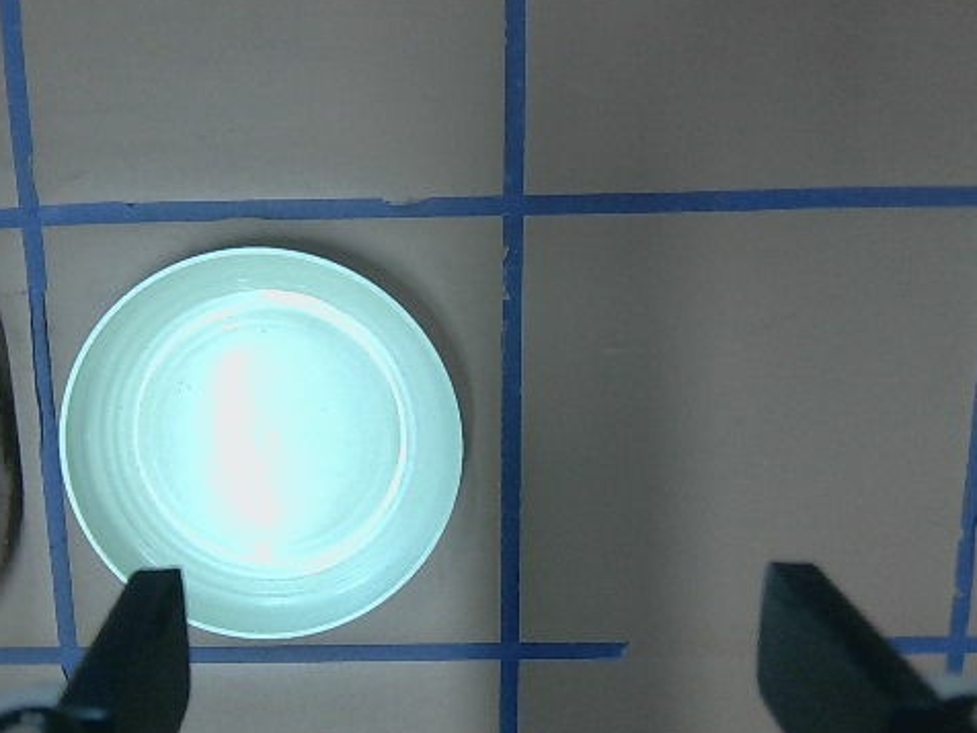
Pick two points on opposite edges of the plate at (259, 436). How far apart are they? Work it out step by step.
Physical size ≈ 19.8 cm
Opposite edges: (91, 332), (433, 548)
Size in pixels = sqrt((433 - 91)^2 + (548 - 332)^2) = 404 px
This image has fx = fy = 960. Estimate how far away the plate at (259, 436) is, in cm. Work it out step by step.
Distance = focal length * physical size / size in pixels = 960 * 19.8 / 404 = 47.0 cm
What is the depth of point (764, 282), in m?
0.47
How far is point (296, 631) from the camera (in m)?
0.49
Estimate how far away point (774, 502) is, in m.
0.50
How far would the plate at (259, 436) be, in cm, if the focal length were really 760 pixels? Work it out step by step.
Distance = focal length * physical size / size in pixels = 760 * 19.8 / 404 = 37.2 cm
